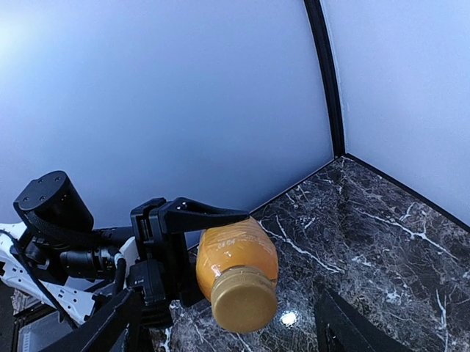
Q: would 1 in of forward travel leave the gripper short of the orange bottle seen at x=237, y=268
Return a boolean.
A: true
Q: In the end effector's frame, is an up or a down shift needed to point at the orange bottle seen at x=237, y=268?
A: down
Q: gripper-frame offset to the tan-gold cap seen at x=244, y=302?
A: right: 0.3 in; down: 1.3 in; forward: 1.0 in
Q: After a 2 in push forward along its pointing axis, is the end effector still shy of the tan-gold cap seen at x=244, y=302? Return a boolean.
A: false
